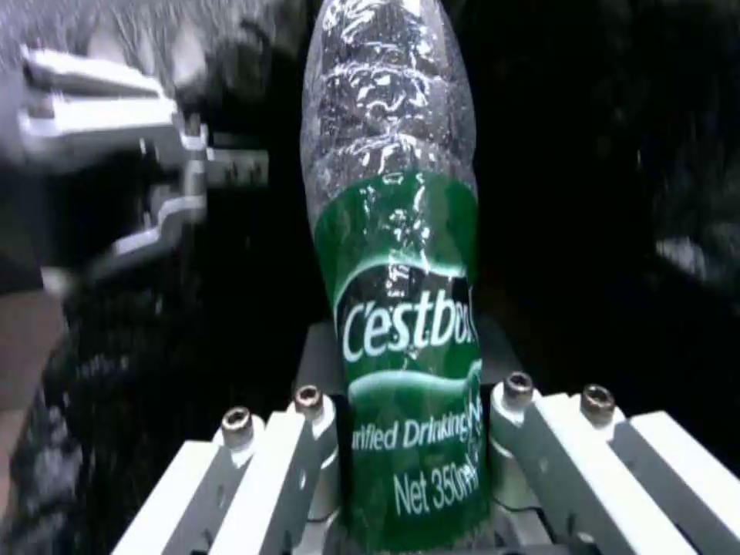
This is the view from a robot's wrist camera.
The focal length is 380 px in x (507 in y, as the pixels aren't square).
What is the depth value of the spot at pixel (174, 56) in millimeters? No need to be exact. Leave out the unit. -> 372
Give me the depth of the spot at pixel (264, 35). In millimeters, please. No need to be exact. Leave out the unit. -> 393
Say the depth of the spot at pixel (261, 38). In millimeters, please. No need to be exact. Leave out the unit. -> 393
